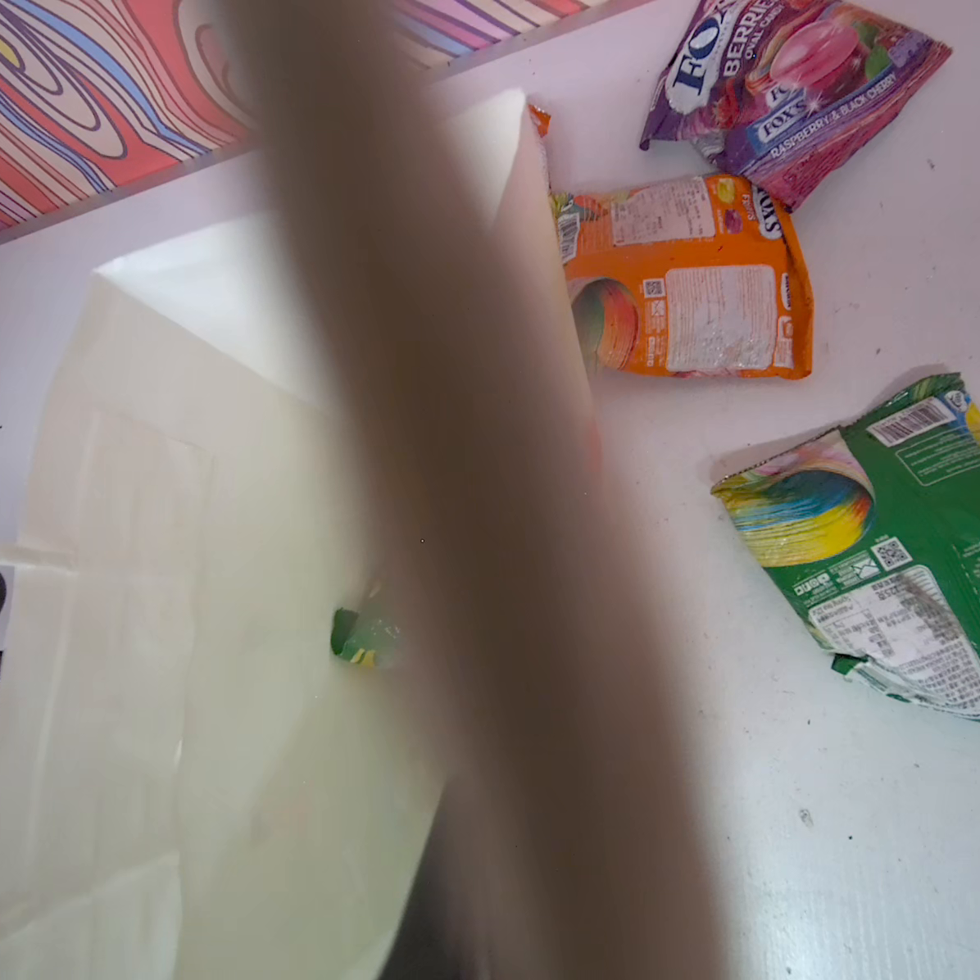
**Question:** To get the orange pouch @ (687,278) sliding toward the green pouch @ (911,544), which side of it do I hit, left or right, camera view?
[A] left
[B] right
**Answer:** [A] left

**Question:** If you push the orange pouch @ (687,278) sideways from its right side, as seen from the camera, does it move toward the gripper or away from the gripper?
[A] toward the gripper
[B] away from the gripper
**Answer:** [A] toward the gripper

